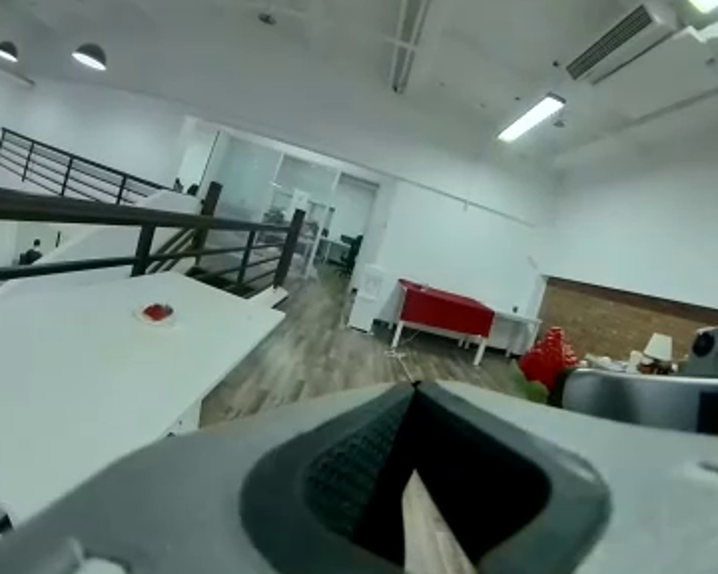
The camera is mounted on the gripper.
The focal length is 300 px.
Of the spot at 557,20 and the spot at 477,375, the more remote from the camera is the spot at 477,375.
The estimated depth of the spot at 324,58 from the camera is 12.5 feet.
The spot at 631,234 appears at a camera distance of 8.1 feet.
distance from the spot at 274,102 to the spot at 663,178 is roughly 16.9 feet
As the crow flies, the spot at 631,234 to the spot at 557,20 is 7.9 feet.
Relative to the camera, the spot at 429,86 sits at a depth of 11.9 feet.
Between the spot at 274,102 and the spot at 663,178, the one closer to the camera is the spot at 663,178.
A string stretched from the spot at 477,375 to the spot at 324,58 would measure 16.3 feet.
